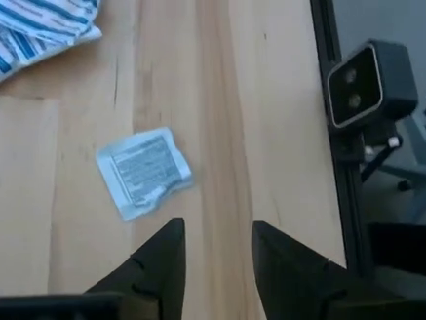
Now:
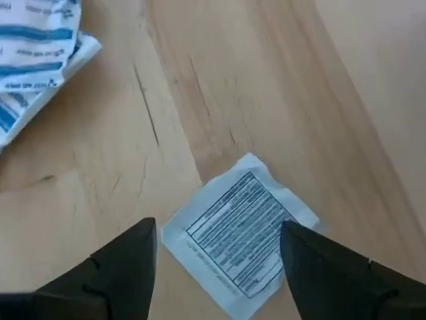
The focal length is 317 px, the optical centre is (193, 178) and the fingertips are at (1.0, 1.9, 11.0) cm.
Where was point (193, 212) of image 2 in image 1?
[120, 147]
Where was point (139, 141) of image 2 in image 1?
[104, 98]
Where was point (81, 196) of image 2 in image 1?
[55, 115]
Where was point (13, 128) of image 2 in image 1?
[33, 58]
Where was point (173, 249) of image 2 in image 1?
[101, 164]
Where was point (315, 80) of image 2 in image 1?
[220, 100]
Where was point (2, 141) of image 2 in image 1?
[23, 63]
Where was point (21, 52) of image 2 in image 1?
[54, 20]
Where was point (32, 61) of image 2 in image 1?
[58, 27]
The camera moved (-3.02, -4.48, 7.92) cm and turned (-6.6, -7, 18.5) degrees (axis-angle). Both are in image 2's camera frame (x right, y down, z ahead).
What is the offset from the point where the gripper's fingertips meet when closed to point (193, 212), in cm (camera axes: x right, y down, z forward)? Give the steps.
Match in image 1: (120, 147)
Lens distortion: small
Without the rotation = (120, 147) rotated by (6.6, 7, -18.5) degrees = (147, 130)
Parallax in y = 130 - 212 = -82 px
Pixels from centre = 130 - 178 = -48 px
Depth = (focal length * move down - pixels from centre * move ahead) / parallax = (317 * (-4.48) - (-48) * 7.92) / (-82) = (-1420.16 - (-380.16)) / (-82) = -1040 / (-82) = 12.7 cm
Right of the camera = (x - centre x) * depth / focal length = (193 - 193) * 12.7 / 317 = 0.0 cm
Down from the camera = (y - centre y) * depth / focal length = (212 - 178) * 12.7 / 317 = 1.4 cm
Offset = (right, down, depth) - fingertips = (0.0, 1.4, 12.7) - (1.0, 1.9, 11.0) = (-1.0, -0.5, 1.7) cm
Would closing now pinch that exact spot? no
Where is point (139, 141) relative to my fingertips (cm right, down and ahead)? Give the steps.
Match in image 1: (104, 98)
Lens distortion: small
Without the rotation = (104, 98) rotated by (6.6, 7, -18.5) degrees = (116, 88)
Parallax in y = 88 - 141 = -53 px
Pixels from centre = 88 - 178 = -90 px
Depth = (focal length * move down - pixels from centre * move ahead) / parallax = (317 * (-4.48) - (-90) * 7.92) / (-53) = (-1420.16 - (-712.8)) / (-53) = -707.36 / (-53) = 13.3 cm
Right of the camera = (x - centre x) * depth / focal length = (139 - 193) * 13.3 / 317 = -2.3 cm
Down from the camera = (y - centre y) * depth / focal length = (141 - 178) * 13.3 / 317 = -1.6 cm
Offset = (right, down, depth) - fingertips = (-2.3, -1.6, 13.3) - (1.0, 1.9, 11.0) = (-3.3, -3.5, 2.3) cm
Would closing now pinch that exact spot? no
